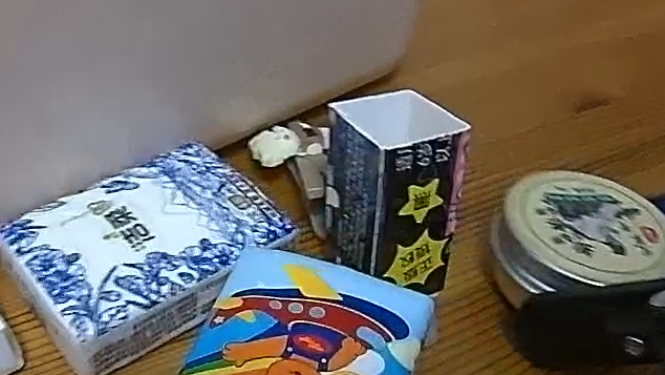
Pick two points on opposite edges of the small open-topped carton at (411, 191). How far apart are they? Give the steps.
Real size ≈ 3.2 cm
Endpoints: (327, 181), (458, 198)
Size in the image = √((458 - 327)² + (198 - 181)²) = 132 px
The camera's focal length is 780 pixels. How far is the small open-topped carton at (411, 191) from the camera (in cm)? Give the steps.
Distance = focal length × real size / size in the image = 780 × 3.2 / 132 = 18.9 cm
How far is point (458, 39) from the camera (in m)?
0.315
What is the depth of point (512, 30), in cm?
32.5
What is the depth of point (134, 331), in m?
0.176
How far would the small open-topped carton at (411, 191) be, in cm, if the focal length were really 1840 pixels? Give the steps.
Distance = focal length × real size / size in the image = 1840 × 3.2 / 132 = 44.6 cm
